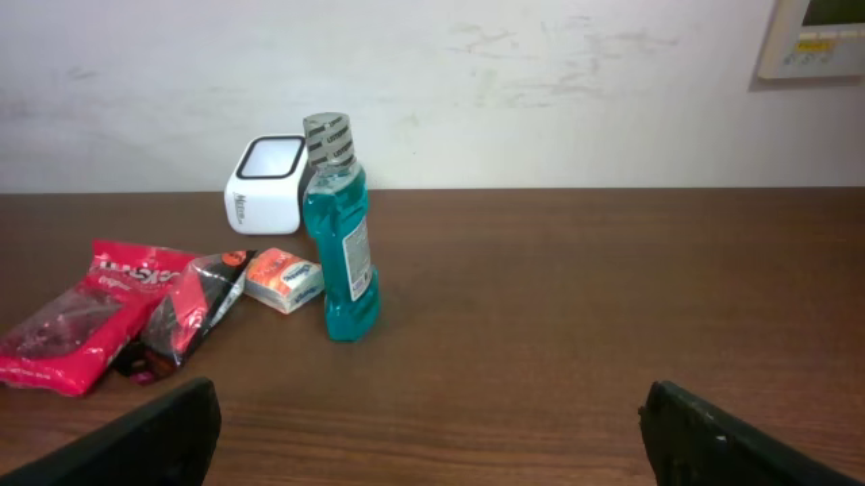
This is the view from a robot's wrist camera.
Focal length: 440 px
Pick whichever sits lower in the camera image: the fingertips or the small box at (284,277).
the fingertips
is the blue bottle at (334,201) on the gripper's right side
no
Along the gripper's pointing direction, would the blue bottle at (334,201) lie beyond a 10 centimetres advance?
yes
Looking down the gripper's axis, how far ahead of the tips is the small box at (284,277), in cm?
27.4 centimetres
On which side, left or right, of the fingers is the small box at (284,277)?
left
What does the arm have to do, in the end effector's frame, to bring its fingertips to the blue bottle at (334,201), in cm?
left: 6.5 centimetres, down: 2.8 centimetres, forward: 20.9 centimetres
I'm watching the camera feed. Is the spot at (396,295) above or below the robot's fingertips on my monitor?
above
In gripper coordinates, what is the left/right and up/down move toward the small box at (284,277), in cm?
left: 13.2 centimetres, down: 12.3 centimetres
